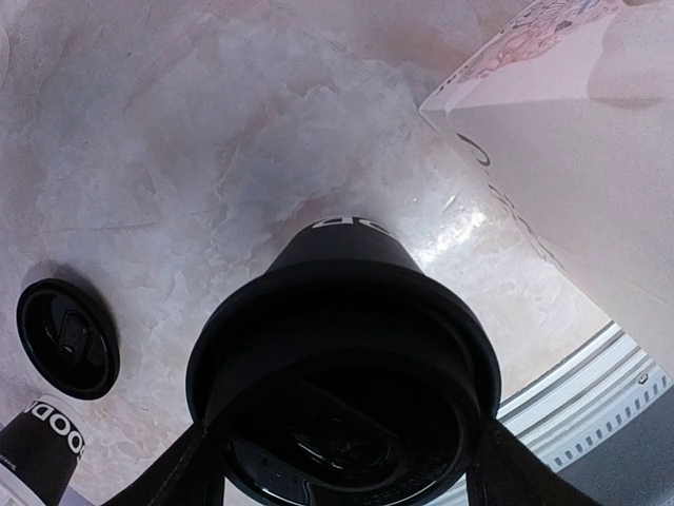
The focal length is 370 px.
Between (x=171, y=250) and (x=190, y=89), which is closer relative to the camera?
(x=190, y=89)

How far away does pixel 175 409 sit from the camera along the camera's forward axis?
239mm

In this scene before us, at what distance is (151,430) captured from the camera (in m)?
0.250

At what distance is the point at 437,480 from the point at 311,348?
2.23 inches

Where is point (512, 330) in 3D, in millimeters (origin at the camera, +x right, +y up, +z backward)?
(107, -47, -209)

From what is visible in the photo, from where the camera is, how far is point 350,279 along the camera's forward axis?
0.282 feet

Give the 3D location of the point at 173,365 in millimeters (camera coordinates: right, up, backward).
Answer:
(-110, -74, -224)

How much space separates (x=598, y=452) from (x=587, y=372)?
0.119m

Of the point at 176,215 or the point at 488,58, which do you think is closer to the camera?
the point at 488,58

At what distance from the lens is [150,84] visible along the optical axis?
0.165 meters

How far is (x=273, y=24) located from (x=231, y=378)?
15.8cm

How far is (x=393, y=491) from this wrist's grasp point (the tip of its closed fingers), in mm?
23

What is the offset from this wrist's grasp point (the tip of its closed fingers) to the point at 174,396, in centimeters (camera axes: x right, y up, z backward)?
(-11.8, -5.1, -14.0)

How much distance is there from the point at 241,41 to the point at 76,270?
6.90 inches

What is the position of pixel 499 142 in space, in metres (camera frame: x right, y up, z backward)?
(0.044, 0.030, -0.093)

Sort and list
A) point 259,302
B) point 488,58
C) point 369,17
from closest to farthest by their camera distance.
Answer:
point 259,302 < point 488,58 < point 369,17

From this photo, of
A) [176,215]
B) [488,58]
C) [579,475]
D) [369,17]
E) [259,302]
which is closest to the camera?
[259,302]

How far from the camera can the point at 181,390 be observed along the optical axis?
23.2 cm

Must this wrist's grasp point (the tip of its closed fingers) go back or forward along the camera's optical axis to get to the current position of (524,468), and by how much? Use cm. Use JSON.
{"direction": "back", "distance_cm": 3.3}

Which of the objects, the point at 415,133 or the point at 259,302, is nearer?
the point at 259,302

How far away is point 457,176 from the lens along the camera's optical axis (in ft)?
0.587

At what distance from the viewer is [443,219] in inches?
7.36

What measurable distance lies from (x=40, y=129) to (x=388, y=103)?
21.0cm

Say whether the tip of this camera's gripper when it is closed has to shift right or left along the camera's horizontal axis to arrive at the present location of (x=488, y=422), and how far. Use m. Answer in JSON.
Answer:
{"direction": "right", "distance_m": 0.037}

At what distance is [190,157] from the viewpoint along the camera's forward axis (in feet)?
0.585

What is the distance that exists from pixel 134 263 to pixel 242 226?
7.5 cm

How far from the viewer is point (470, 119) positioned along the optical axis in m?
0.100
